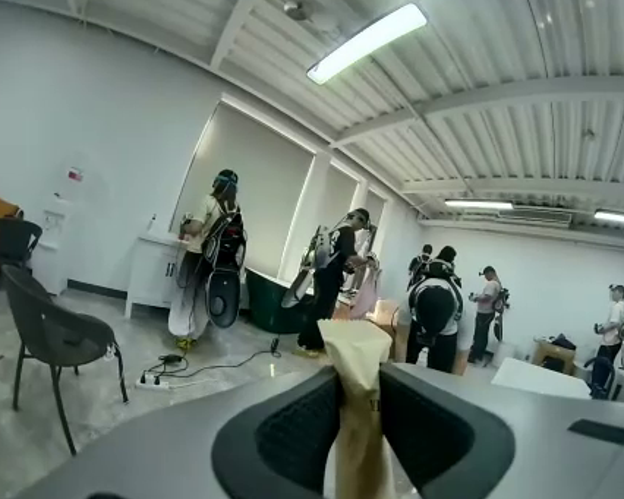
distant one of the spot at pixel (286, 98), the spot at pixel (393, 103): The spot at pixel (286, 98).
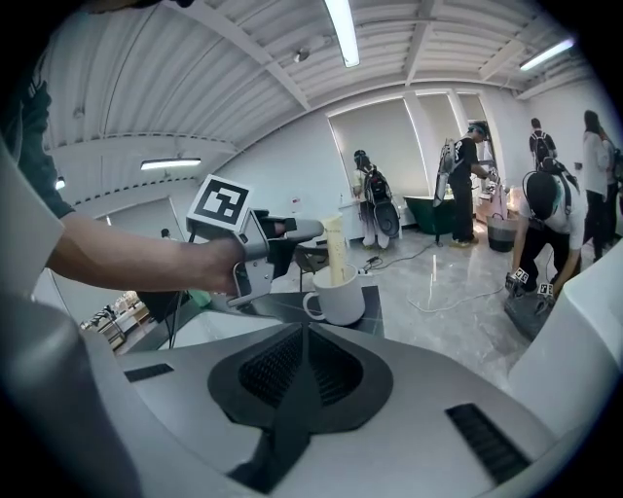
distant one of the spot at pixel (321, 210), the spot at pixel (285, 304): The spot at pixel (321, 210).
